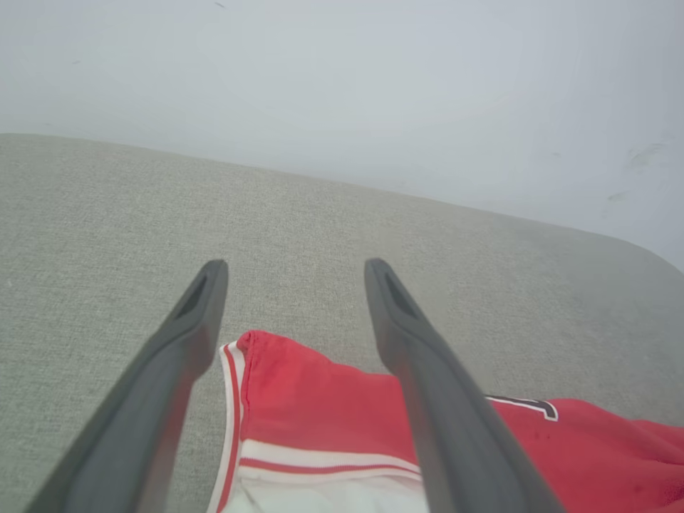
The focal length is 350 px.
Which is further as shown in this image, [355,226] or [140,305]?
[355,226]

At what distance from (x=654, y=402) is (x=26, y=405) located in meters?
0.471

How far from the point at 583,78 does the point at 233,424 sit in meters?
0.744

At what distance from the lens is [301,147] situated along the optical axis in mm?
620

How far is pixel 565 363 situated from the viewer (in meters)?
0.323

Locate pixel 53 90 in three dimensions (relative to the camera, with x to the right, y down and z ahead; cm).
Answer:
(-46.8, -26.9, 50.4)

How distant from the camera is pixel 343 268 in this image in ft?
1.087

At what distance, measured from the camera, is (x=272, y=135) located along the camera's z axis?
1.971ft

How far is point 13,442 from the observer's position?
160 millimetres

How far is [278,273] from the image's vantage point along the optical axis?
0.303m

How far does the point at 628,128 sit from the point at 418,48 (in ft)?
1.468

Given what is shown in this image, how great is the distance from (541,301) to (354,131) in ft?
1.316

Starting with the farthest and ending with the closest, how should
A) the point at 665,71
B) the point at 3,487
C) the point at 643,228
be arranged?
the point at 643,228 → the point at 665,71 → the point at 3,487

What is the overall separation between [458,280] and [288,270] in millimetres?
177

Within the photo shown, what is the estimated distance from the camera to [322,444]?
7.60 inches

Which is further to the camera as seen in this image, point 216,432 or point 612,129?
point 612,129

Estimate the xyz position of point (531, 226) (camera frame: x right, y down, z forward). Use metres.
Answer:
(0.269, -0.043, 0.521)

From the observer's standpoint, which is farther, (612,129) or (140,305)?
(612,129)

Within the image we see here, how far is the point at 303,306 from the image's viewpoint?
0.283 m

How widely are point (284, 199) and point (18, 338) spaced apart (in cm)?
27.8

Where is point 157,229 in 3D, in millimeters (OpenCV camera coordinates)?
(-168, -25, 304)

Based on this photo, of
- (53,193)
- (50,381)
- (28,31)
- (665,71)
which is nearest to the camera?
(50,381)

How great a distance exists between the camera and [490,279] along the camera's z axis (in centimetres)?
38.9
